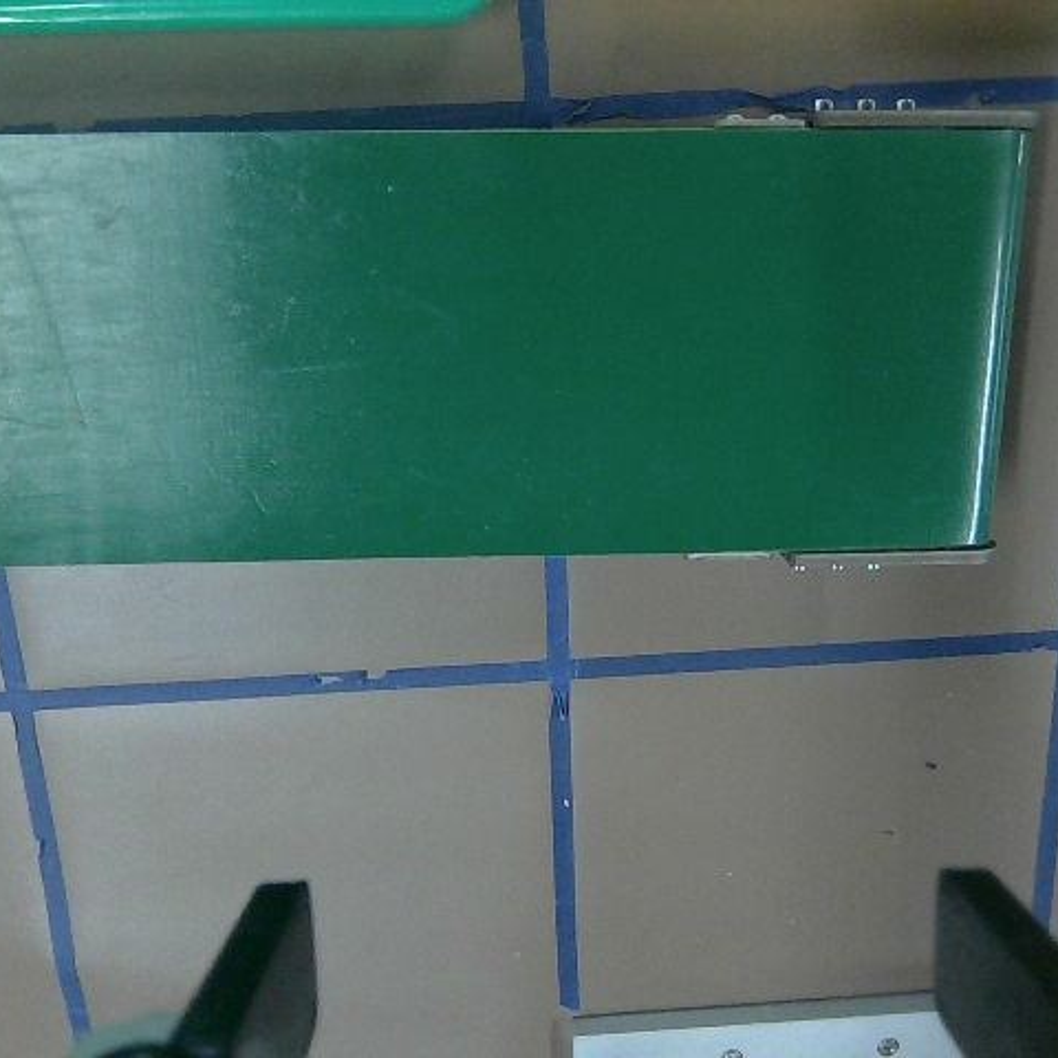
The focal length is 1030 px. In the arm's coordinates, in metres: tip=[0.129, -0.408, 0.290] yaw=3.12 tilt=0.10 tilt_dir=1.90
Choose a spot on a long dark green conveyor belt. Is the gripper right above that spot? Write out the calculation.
Long dark green conveyor belt: pixel (157, 347)
Where the gripper would land: (555, 564)
Error right in the picture ≈ -0.137 m
Error up in the picture ≈ 0.083 m
Picture right, in the arm's axes = (cos(yaw), sin(yaw)) = (cos(3.12), sin(3.12)) = (-1.000, 0.022)
Picture up, in the arm's axes = (-sin(yaw), cos(yaw)) = (-0.022, -1.000)
Move = error right × picture right + error up × picture up = -0.137 × (-1.000, 0.022) + 0.083 × (-0.022, -1.000) = (0.135, -0.086) m
Goal = tip + move = (0.129, -0.408) + (0.135, -0.086) = (0.264, -0.494) m
Length of the move = √(0.135² + (-0.086)²) = 0.160 m
Lined up (within 0.02 m)? 0.160 ≥ 0.02, so no
